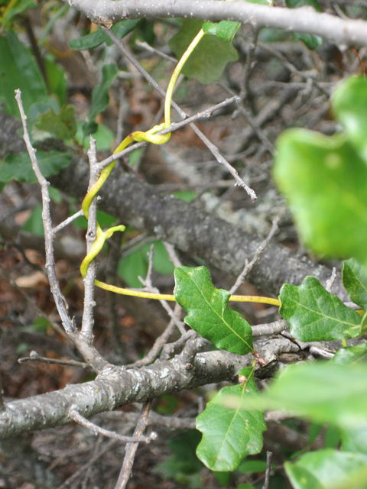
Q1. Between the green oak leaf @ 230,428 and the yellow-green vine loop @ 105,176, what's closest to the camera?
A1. The green oak leaf.

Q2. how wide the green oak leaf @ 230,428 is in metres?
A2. 0.024 metres.

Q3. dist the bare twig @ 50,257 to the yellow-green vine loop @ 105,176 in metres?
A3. 0.042 metres.

